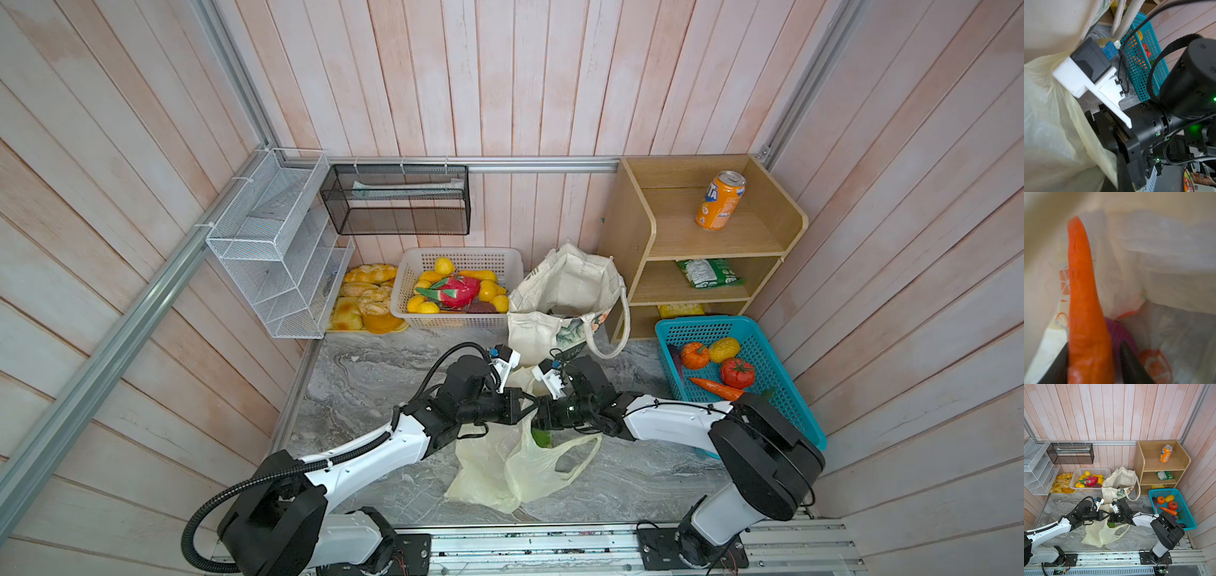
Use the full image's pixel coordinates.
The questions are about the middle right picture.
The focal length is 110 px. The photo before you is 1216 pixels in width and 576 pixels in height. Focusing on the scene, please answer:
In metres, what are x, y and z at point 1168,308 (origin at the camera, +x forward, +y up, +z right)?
(0.126, -0.020, 0.047)

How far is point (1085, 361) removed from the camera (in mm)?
65

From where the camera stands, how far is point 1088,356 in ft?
0.218

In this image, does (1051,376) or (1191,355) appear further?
(1191,355)

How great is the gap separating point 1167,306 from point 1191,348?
3.7 cm

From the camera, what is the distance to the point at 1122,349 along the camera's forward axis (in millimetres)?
85

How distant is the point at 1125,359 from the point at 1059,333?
0.125m

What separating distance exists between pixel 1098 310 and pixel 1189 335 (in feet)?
0.292

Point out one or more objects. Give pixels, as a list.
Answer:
- orange carrot (1083, 291)

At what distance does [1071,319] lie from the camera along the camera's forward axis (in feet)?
0.243

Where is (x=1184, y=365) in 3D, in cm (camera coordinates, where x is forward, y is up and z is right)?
(11.7, -6.7, 5.7)

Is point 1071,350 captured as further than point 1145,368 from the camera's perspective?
No

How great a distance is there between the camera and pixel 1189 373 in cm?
11.5

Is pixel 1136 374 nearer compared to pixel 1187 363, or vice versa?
pixel 1136 374

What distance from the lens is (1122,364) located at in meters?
0.084

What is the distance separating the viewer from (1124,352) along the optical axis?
8.1cm

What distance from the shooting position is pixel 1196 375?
113 mm

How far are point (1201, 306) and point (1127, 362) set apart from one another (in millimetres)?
79
